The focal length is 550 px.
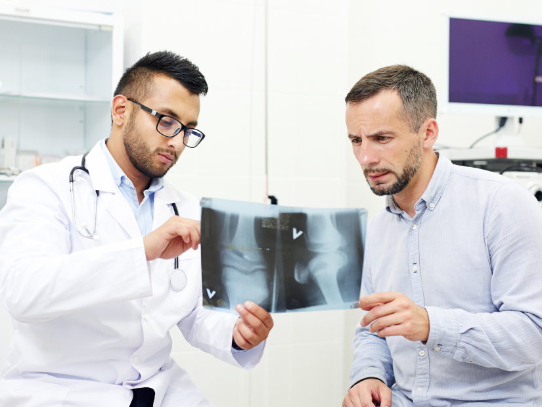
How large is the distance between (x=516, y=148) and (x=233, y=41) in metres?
1.20

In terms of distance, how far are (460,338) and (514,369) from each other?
145 millimetres

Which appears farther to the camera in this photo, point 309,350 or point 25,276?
point 309,350

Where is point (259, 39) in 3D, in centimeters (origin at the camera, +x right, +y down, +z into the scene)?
(-5, -69, 231)

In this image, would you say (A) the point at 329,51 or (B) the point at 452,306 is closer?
(B) the point at 452,306

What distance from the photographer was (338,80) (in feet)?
8.00

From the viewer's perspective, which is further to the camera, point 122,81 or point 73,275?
point 122,81

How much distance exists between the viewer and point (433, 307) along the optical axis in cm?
112

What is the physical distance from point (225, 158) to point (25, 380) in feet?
4.09

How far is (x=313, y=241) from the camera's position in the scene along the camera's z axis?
105cm

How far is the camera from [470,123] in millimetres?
2952

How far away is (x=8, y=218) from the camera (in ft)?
4.01

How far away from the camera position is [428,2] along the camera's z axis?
2.90m

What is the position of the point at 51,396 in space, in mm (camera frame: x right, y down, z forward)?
(-478, 419, 1190)

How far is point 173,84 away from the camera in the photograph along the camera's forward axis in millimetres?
1419

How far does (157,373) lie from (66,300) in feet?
1.28

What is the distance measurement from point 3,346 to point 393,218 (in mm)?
1639

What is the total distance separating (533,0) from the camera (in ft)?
9.92

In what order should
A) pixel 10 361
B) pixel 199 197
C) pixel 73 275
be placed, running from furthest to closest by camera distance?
1. pixel 199 197
2. pixel 10 361
3. pixel 73 275

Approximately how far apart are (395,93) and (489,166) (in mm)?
1111

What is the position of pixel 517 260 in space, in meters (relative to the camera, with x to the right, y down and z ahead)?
(0.53, 0.12, 1.18)

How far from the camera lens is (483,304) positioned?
125cm

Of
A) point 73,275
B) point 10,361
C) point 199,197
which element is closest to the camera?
point 73,275
